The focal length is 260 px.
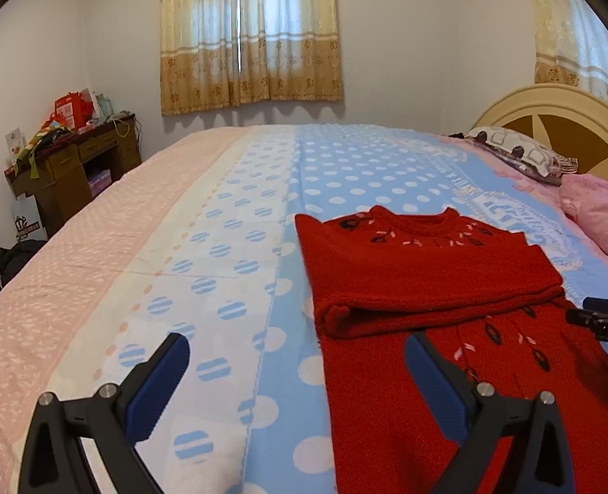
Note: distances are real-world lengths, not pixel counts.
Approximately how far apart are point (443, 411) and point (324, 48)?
84.68 inches

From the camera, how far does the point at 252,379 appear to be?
0.18 m

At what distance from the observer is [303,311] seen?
0.803ft

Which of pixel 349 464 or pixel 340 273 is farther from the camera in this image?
pixel 340 273

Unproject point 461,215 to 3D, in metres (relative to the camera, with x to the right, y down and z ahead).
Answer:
(0.294, -0.063, 0.416)

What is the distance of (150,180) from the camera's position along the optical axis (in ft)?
1.89

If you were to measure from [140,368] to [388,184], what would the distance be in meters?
0.54

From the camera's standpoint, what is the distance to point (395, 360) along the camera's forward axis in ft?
0.61

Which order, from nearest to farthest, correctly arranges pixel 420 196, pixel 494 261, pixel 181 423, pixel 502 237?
pixel 181 423
pixel 494 261
pixel 502 237
pixel 420 196

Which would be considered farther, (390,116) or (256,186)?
(390,116)

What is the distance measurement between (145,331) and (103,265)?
0.547 ft

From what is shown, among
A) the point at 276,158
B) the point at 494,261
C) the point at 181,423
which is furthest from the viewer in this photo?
the point at 276,158

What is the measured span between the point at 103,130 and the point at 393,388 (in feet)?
7.16

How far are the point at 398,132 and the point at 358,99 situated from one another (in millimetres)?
924

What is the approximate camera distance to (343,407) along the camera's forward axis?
0.507 ft

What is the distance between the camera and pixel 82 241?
0.34m

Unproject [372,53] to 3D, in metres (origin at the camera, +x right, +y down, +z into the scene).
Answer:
(0.556, -1.534, 1.576)

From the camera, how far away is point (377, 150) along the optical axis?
758 mm

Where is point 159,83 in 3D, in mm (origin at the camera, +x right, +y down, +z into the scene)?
(-1191, -1403, 1605)

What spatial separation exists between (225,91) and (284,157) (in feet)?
4.97

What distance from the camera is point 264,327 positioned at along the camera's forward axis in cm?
22.9

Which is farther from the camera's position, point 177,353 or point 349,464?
point 349,464

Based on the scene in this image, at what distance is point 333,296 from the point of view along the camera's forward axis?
21.9 cm
